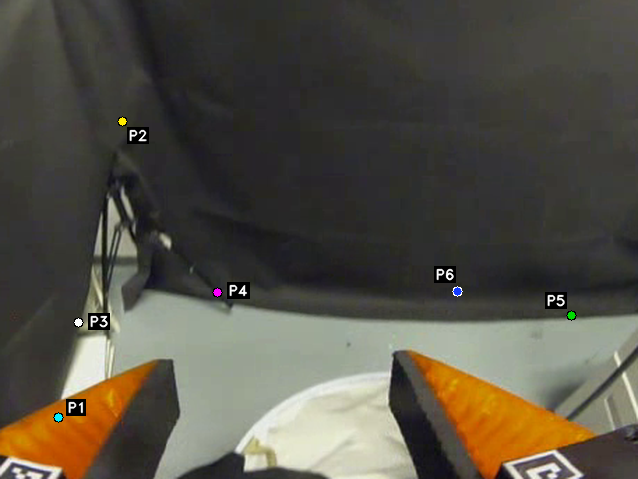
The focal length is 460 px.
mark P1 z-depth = 102 millimetres
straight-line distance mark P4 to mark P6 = 613 millimetres
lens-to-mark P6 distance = 1132 millimetres
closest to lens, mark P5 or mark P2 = Mark P2
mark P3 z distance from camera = 916 millimetres
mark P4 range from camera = 1084 millimetres
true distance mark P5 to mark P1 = 1239 millimetres
